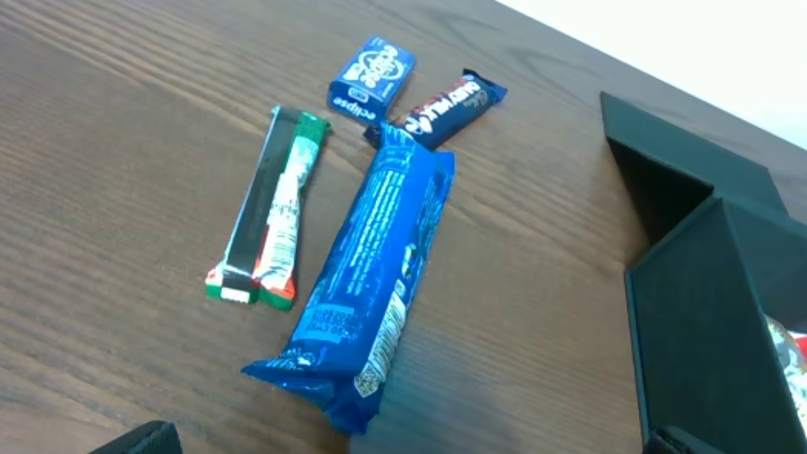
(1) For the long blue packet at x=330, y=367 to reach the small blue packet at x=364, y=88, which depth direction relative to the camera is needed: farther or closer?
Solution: farther
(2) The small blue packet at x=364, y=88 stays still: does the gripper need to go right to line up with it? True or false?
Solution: False
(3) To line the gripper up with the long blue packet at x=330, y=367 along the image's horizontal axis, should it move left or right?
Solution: left
